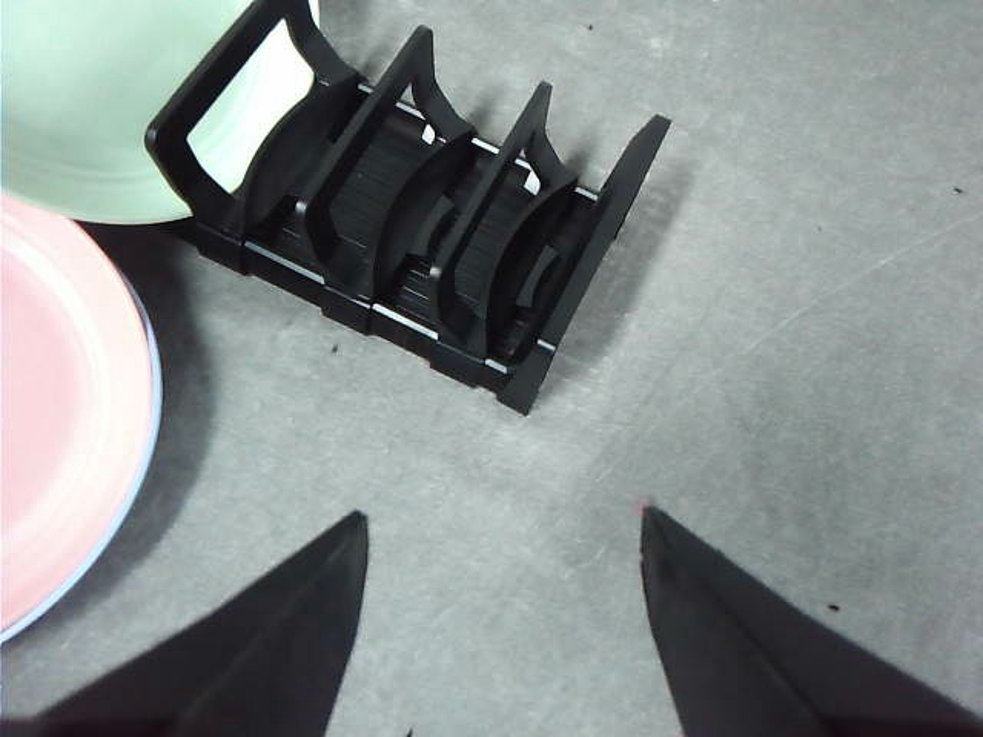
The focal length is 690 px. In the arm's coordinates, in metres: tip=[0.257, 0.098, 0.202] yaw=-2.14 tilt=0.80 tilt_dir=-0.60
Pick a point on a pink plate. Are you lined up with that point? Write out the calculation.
Pink plate: pixel (80, 410)
Going straight down, the gripper lands at: (483, 620)
Offset right in the picture ~ -0.170 m
Offset up in the picture ~ 0.079 m
Picture right, in the arm's axes = (cos(yaw), sin(yaw)) = (cos(-2.14), sin(-2.14)) = (-0.539, -0.842)
Picture up, in the arm's axes = (-sin(yaw), cos(yaw)) = (0.842, -0.539)
Move = offset right * picture right + offset up * picture up = -0.170 * (-0.539, -0.842) + 0.079 * (0.842, -0.539) = (0.158, 0.101) m
New position = tip + move = (0.257, 0.098) + (0.158, 0.101) = (0.415, 0.199) m
Distance to move = sqrt(0.158**2 + 0.101**2) = 0.188 m
Lined up (within 0.02 m)? 0.188 >= 0.02, so no
